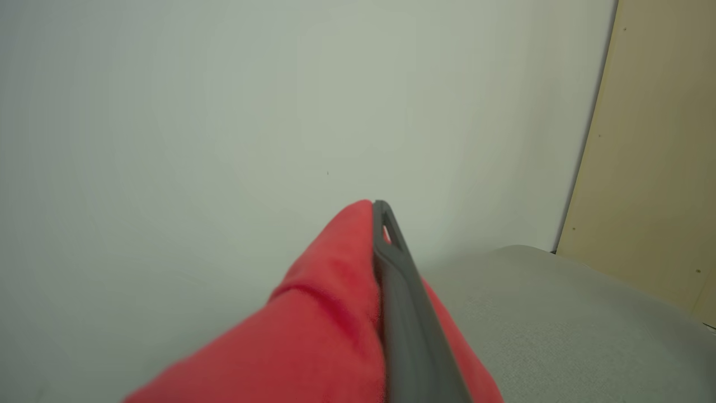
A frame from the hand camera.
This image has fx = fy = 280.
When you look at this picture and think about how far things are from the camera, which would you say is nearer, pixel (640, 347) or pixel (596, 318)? pixel (640, 347)
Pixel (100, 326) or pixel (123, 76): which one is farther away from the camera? pixel (100, 326)
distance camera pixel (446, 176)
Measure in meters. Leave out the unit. 0.774
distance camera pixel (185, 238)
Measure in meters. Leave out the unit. 0.555
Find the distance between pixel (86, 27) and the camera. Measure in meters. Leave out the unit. 0.392
